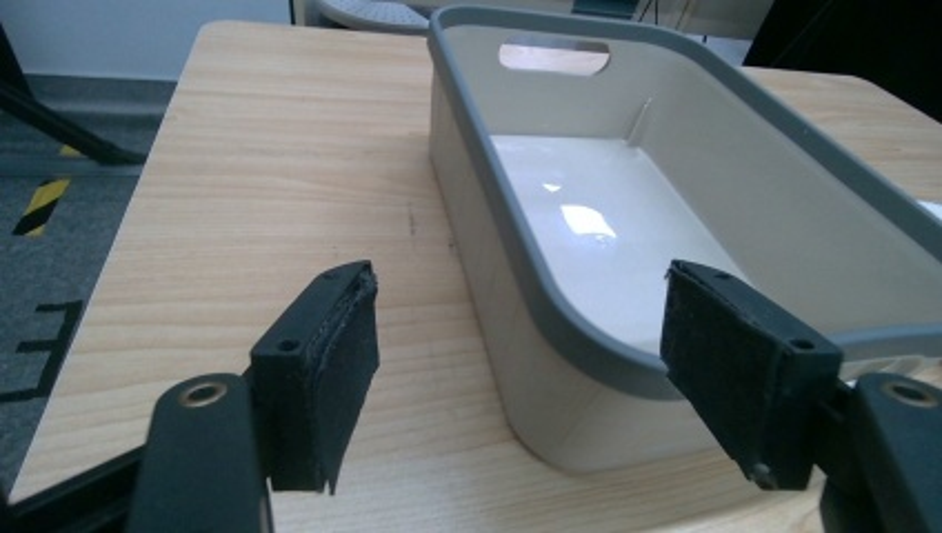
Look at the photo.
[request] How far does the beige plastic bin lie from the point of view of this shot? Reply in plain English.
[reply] The beige plastic bin sits about 35.9 centimetres away.
